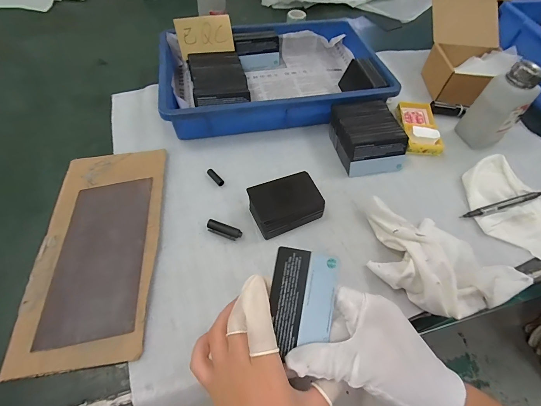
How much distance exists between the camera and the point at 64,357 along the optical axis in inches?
11.20

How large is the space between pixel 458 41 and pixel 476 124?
20.7cm

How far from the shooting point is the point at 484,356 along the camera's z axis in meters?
0.991

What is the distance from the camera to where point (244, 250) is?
361 millimetres

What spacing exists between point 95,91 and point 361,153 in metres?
0.475

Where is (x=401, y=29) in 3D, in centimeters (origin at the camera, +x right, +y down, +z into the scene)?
(31.5, -41.5, 69.9)

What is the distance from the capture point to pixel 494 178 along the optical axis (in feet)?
1.374

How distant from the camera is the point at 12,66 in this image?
553mm

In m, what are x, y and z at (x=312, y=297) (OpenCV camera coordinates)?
(0.033, 0.075, 0.232)

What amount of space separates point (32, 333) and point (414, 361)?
35.5 centimetres

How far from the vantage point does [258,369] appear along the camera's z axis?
0.649 ft

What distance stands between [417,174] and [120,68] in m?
0.564

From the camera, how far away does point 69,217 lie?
0.372 m

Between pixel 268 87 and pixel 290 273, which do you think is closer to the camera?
pixel 290 273

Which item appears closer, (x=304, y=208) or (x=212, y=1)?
(x=304, y=208)

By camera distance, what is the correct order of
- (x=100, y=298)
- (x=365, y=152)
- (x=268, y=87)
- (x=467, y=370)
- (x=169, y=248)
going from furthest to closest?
(x=467, y=370)
(x=268, y=87)
(x=365, y=152)
(x=169, y=248)
(x=100, y=298)

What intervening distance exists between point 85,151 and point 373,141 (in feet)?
1.399

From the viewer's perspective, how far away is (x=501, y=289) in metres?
0.337

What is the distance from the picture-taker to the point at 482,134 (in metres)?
0.463

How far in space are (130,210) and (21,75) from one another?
406mm

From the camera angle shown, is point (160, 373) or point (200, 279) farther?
point (200, 279)

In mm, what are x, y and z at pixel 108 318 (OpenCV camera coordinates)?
(-169, 120, 305)

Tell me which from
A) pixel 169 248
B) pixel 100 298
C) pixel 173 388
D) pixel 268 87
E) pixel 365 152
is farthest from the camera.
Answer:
pixel 268 87
